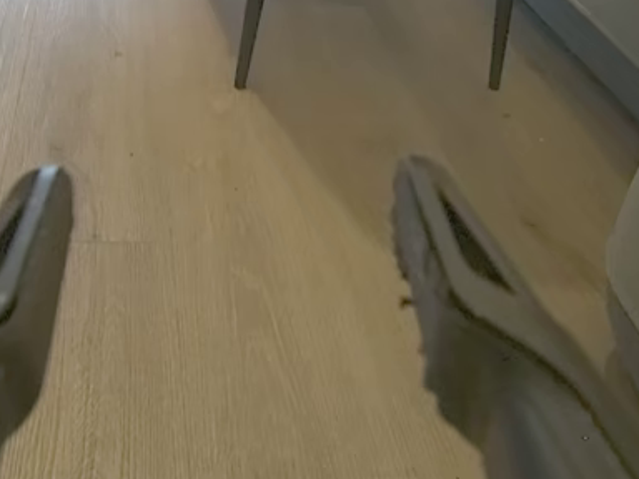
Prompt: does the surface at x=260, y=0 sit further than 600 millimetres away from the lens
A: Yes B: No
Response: A: Yes

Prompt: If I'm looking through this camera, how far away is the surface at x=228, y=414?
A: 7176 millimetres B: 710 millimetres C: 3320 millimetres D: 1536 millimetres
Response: B: 710 millimetres

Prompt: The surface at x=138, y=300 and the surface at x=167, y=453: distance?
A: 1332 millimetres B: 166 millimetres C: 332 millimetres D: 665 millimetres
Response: B: 166 millimetres

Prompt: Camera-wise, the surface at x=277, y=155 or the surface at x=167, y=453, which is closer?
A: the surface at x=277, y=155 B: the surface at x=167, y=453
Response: B: the surface at x=167, y=453

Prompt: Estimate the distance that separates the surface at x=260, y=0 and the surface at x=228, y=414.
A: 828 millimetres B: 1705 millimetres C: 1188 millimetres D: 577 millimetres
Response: D: 577 millimetres

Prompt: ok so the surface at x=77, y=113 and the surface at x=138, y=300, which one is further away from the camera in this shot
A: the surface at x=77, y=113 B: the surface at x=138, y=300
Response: A: the surface at x=77, y=113

